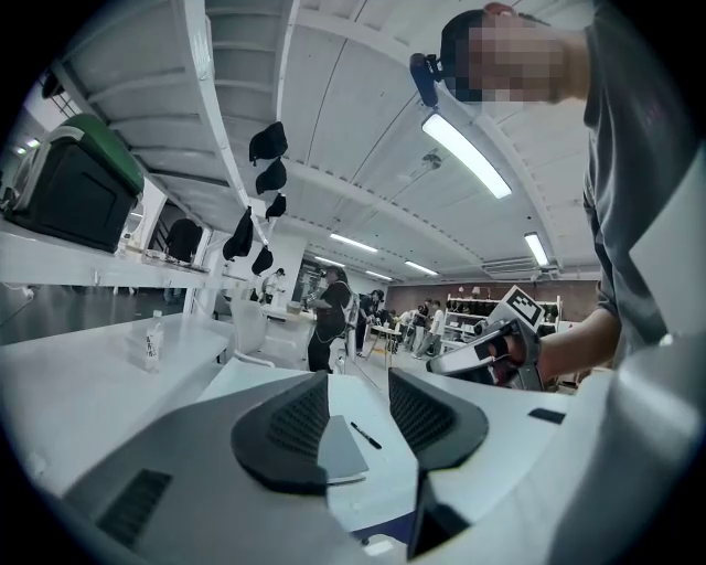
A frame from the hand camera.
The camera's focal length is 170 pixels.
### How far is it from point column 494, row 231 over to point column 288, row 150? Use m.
About 3.657 m.

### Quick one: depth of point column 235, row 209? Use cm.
The camera is 78.8 cm from point column 235, row 209.

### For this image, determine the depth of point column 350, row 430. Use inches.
The depth is 17.2 in.

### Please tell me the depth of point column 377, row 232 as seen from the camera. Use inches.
The depth is 152.3 in.

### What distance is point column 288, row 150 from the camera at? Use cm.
Close to 191.8 cm.

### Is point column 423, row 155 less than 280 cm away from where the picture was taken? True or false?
true

